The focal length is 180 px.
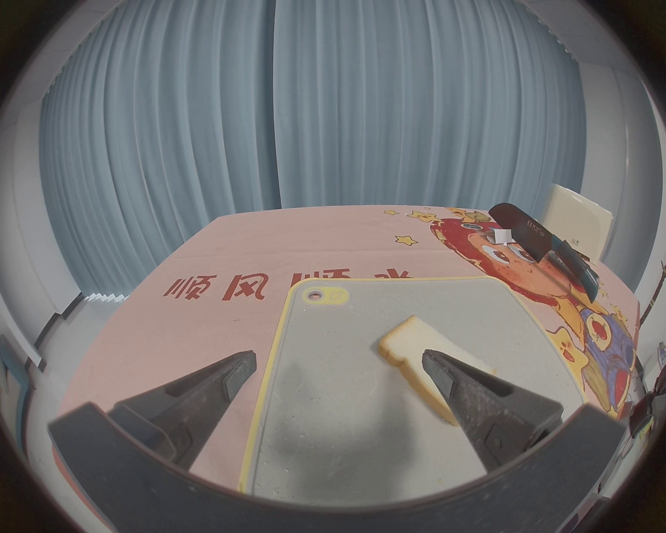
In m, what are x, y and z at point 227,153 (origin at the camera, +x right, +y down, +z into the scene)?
(-0.530, -0.568, 0.736)

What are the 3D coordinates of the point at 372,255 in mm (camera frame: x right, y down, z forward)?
(54, -16, 242)

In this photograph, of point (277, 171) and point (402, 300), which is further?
point (277, 171)

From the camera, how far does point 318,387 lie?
3.94 inches

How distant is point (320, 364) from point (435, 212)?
476 millimetres

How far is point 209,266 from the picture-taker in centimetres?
23.0

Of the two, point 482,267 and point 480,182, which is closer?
point 482,267

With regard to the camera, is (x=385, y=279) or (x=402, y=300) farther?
(x=385, y=279)

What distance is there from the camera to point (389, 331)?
13.5 centimetres

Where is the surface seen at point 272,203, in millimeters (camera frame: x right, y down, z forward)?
(-320, -334, 899)

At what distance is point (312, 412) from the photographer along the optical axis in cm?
8.7

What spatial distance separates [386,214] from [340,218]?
110mm

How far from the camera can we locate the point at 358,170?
2.807ft

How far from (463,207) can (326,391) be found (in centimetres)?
134.5

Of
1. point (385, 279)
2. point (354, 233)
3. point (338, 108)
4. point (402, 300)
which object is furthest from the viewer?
point (338, 108)

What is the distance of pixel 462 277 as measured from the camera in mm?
191

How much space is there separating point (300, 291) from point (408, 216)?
0.332 metres

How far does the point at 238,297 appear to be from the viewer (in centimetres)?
17.6

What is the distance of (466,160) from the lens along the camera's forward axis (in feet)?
2.758

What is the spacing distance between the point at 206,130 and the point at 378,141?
88.3 cm

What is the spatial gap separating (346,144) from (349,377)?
3.195 feet

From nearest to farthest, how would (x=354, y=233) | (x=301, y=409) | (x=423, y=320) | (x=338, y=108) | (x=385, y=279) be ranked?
(x=301, y=409), (x=423, y=320), (x=385, y=279), (x=354, y=233), (x=338, y=108)

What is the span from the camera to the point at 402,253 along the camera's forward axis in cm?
24.4
